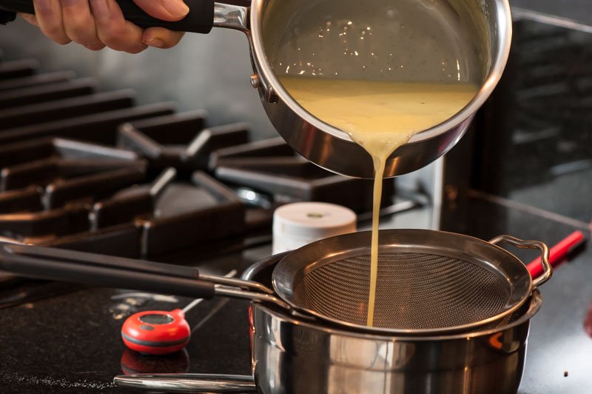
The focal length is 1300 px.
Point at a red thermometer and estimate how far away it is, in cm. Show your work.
Location: (158, 330)
Edge pixels: (126, 344), (235, 272)
Size in pixels = √((235 - 126)² + (344 - 272)²) = 131 px
Physical size ≈ 9.8 cm
Distance from the camera = focal length × physical size / size in pixels = 1300 × 9.8 / 131 = 97.3 cm
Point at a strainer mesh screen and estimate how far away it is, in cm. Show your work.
Location: (405, 291)
Edge pixels: (294, 289), (509, 294)
Size in pixels = √((509 - 294)² + (294 - 289)²) = 215 px
Physical size ≈ 15.8 cm
Distance from the camera = focal length × physical size / size in pixels = 1300 × 15.8 / 215 = 95.5 cm
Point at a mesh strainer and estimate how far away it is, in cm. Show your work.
Location: (408, 281)
Edge pixels: (273, 281), (548, 278)
Size in pixels = √((548 - 273)² + (281 - 278)²) = 275 px
Physical size ≈ 20.1 cm
Distance from the camera = focal length × physical size / size in pixels = 1300 × 20.1 / 275 = 95.0 cm
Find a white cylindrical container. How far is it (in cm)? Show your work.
Location: (309, 224)
Edge pixels: (273, 231), (355, 214)
Size in pixels = √((355 - 273)² + (231 - 214)²) = 84 px
Physical size ≈ 7.1 cm
Distance from the camera = focal length × physical size / size in pixels = 1300 × 7.1 / 84 = 109.9 cm
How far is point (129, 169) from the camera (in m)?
1.287
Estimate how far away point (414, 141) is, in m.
0.896
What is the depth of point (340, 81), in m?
0.951
